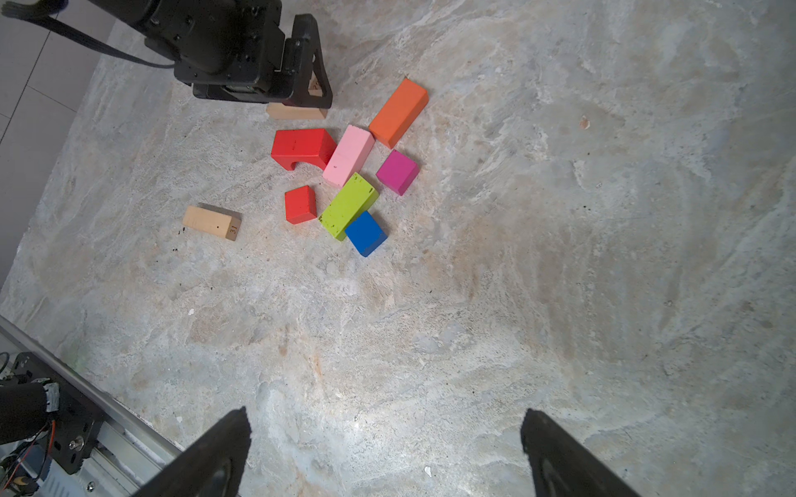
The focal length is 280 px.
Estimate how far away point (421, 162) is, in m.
0.280
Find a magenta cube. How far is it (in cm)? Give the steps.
Location: (399, 170)
Edges: (384, 162), (411, 182)
Span in the image = sqrt((411 - 384)**2 + (182 - 162)**2) = 34 px
Physical span ~ 3.3 cm
Depth = focal length * physical span / span in the image = 280 * 3.3 / 34 = 27.2 cm
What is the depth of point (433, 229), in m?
0.264
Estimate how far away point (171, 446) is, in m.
0.312
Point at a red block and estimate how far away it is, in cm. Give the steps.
Location: (299, 145)
Edges: (272, 150), (335, 148)
Span in the image = sqrt((335 - 272)**2 + (150 - 148)**2) = 63 px
Physical span ~ 6.9 cm
Depth = focal length * physical span / span in the image = 280 * 6.9 / 63 = 30.7 cm
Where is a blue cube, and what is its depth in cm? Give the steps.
Location: (366, 233)
Edges: (354, 220), (376, 247)
Span in the image = sqrt((376 - 354)**2 + (247 - 220)**2) = 35 px
Physical span ~ 3.3 cm
Depth = focal length * physical span / span in the image = 280 * 3.3 / 35 = 26.4 cm
